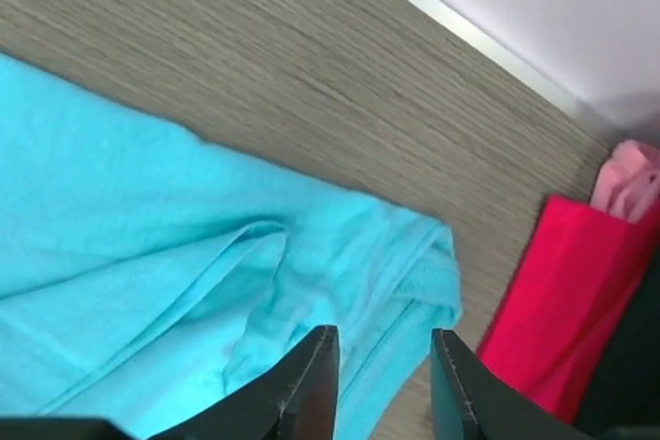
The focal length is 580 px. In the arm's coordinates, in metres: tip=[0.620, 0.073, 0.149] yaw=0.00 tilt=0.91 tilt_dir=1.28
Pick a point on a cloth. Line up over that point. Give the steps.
Cloth: at (121, 267)
Spot straight below the gripper: (299, 308)
Offset right in the picture ~ -0.072 m
Offset up in the picture ~ 0.017 m
Picture right, in the arm's axes = (cos(yaw), sin(yaw)) = (cos(0.00), sin(0.00)) = (1.000, 0.000)
Picture up, in the arm's axes = (-sin(yaw), cos(yaw)) = (0.000, 1.000)
Move = offset right * picture right + offset up * picture up = -0.072 * (1.000, 0.000) + 0.017 * (0.000, 1.000) = (-0.072, 0.017) m
Goal = tip + move = (0.620, 0.073) + (-0.072, 0.017) = (0.548, 0.090) m
Length of the move = sqrt((-0.072)**2 + 0.017**2) = 0.074 m
Lined up already (within 0.02 m)? 0.074 >= 0.02, so no
